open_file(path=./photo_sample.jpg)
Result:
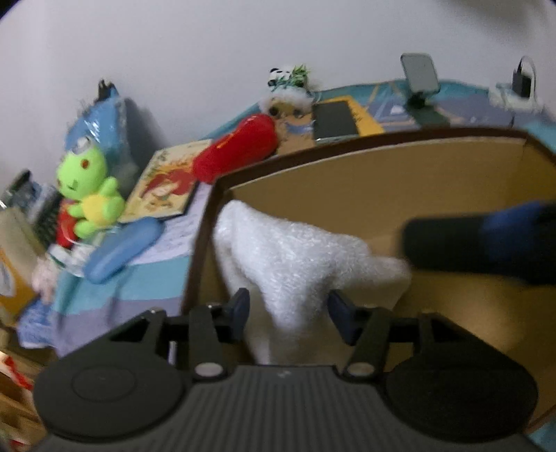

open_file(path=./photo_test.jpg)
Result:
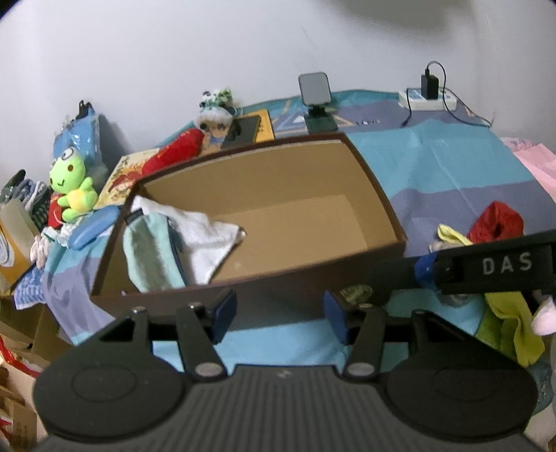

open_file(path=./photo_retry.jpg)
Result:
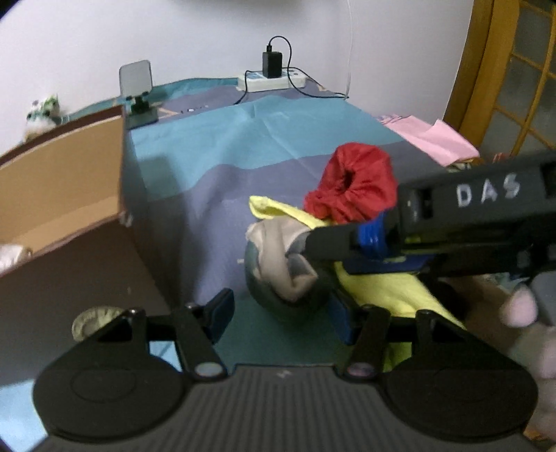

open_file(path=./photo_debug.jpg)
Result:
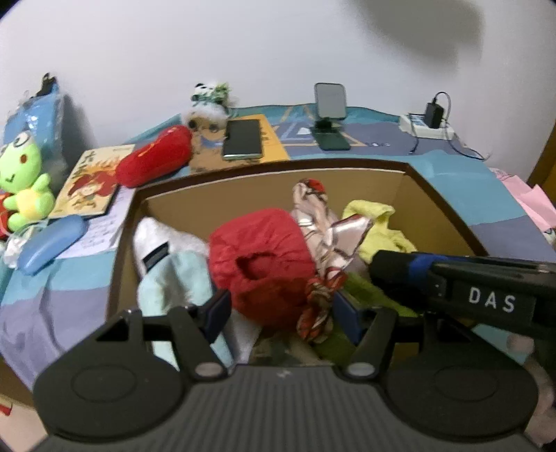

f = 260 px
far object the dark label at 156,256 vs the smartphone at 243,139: The smartphone.
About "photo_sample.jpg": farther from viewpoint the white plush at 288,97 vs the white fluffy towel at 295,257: The white plush.
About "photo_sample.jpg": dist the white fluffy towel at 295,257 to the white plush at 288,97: 40cm.
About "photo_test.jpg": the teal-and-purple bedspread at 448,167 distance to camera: 40cm.
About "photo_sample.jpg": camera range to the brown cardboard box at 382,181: 21cm.
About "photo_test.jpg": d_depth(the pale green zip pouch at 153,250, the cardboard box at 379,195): 5cm.
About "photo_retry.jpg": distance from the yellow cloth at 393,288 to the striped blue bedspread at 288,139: 30cm.
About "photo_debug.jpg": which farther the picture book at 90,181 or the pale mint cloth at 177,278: The picture book.
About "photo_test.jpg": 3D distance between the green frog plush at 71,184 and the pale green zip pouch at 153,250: 44cm.
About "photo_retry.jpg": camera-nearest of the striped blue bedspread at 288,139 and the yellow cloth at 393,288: The yellow cloth.
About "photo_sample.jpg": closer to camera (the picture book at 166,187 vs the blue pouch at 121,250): The blue pouch.
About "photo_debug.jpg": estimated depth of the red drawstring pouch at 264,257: 20cm.
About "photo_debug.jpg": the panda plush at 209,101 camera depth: 48cm.
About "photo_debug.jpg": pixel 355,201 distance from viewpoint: 30cm.
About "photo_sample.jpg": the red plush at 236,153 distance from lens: 38cm.
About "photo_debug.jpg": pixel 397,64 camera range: 53cm.
